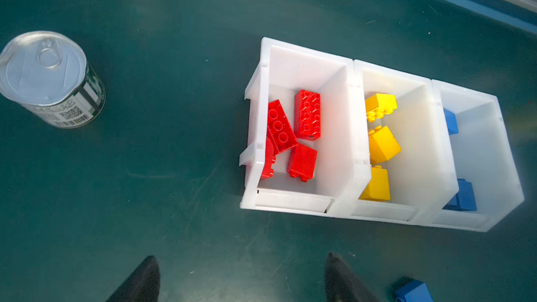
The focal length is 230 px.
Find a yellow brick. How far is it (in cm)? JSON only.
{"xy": [377, 190], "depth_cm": 29.5}
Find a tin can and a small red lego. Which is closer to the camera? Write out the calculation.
Tin can: at (45, 76), depth ≈ 21.4 cm
Small red lego: at (300, 168), depth ≈ 29.6 cm
Comparison: 21.4 < 29.6
Closer to the camera: tin can
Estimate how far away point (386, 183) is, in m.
0.301
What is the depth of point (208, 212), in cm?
27.2
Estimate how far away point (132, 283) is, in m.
0.077
